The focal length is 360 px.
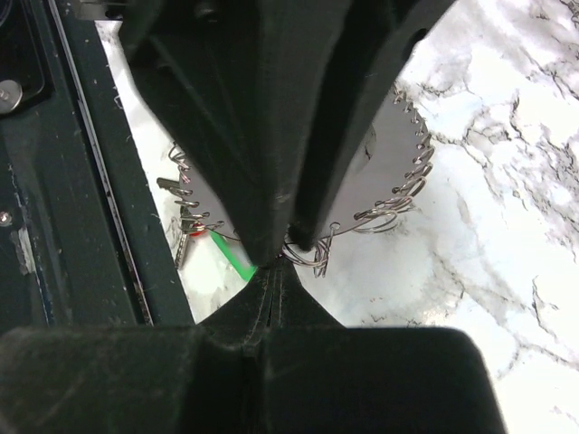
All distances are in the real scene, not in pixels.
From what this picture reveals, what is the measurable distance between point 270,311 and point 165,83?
0.251ft

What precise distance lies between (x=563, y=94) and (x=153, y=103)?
0.782 feet

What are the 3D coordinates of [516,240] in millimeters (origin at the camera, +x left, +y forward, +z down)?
(-131, 205, 12)

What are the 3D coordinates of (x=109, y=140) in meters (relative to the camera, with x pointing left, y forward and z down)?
(0.140, 0.271, -0.060)

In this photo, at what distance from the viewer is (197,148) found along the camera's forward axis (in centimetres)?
11.6

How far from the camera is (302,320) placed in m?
0.08

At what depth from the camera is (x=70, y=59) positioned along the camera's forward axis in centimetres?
29.3

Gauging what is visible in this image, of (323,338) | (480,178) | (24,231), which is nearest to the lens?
(323,338)

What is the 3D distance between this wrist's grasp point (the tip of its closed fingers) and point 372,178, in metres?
0.06

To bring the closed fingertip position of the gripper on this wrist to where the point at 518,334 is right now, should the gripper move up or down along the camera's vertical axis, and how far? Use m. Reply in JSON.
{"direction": "down", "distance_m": 0.044}

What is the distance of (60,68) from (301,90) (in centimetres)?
30.3

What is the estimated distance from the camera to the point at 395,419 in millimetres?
29

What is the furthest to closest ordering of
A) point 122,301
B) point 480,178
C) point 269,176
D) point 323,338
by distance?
point 122,301, point 480,178, point 269,176, point 323,338

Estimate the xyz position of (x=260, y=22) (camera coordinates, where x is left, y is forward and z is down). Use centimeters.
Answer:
(0.7, 7.4, -4.1)

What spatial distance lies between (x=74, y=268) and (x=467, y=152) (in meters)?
0.28

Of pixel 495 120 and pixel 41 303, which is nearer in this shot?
pixel 495 120

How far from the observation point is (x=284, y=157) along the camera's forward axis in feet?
0.31

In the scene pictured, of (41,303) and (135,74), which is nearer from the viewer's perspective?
(135,74)

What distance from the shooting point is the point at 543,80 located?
0.22 meters

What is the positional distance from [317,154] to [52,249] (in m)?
0.24

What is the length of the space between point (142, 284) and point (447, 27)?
0.27 meters

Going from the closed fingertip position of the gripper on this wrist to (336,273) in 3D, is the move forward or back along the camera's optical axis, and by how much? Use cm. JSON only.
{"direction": "forward", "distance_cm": 7.0}

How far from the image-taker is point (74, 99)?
0.932 ft

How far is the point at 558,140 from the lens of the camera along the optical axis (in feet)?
0.69

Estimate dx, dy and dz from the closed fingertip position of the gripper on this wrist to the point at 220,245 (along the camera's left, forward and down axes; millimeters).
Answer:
(40, 82, -2)

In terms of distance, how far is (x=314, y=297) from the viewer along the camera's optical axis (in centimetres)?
21.9

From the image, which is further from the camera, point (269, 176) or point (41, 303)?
point (41, 303)
